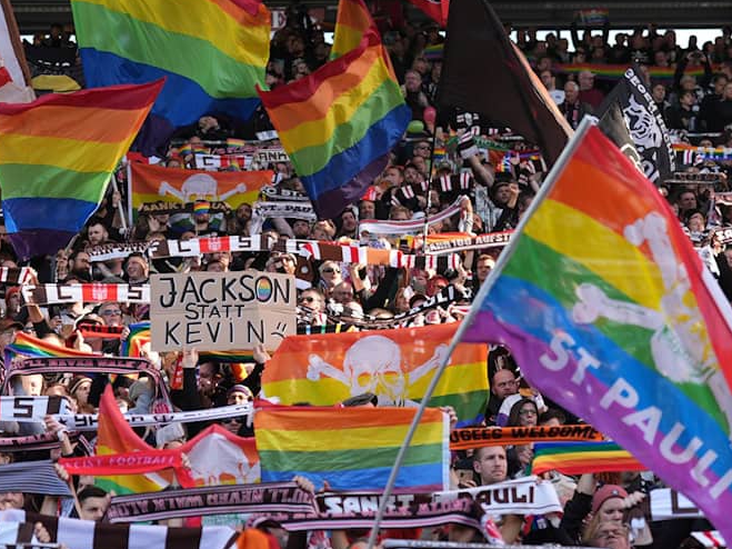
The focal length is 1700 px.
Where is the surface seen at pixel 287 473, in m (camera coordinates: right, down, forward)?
(-0.36, 0.92, 7.84)

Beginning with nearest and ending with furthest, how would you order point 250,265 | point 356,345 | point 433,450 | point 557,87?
point 433,450 < point 356,345 < point 250,265 < point 557,87

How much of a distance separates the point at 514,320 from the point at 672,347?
53 centimetres

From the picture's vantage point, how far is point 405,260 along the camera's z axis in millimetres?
13694

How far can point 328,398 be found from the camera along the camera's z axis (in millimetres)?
9616

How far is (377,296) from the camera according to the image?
1316 cm

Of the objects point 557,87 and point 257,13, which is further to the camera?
point 557,87

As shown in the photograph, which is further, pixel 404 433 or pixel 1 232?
pixel 1 232

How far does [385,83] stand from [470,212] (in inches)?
65.9

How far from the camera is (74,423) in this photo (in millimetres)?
8753

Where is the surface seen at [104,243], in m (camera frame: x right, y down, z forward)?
(-2.16, -0.25, 14.17)

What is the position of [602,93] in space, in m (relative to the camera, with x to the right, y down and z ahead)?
(2.96, -2.26, 21.15)

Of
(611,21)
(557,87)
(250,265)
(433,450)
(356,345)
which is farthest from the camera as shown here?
(611,21)

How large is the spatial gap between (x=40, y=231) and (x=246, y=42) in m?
2.61

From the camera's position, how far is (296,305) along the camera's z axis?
10510mm

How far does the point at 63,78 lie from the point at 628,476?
39.4 feet

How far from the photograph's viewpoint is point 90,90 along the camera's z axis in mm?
11629

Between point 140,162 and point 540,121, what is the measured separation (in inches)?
192

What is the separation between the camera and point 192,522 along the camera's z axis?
7306mm

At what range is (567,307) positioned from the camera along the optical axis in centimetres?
562

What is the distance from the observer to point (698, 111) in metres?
20.7

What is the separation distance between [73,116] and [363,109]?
115 inches

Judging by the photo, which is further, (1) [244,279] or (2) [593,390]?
(1) [244,279]
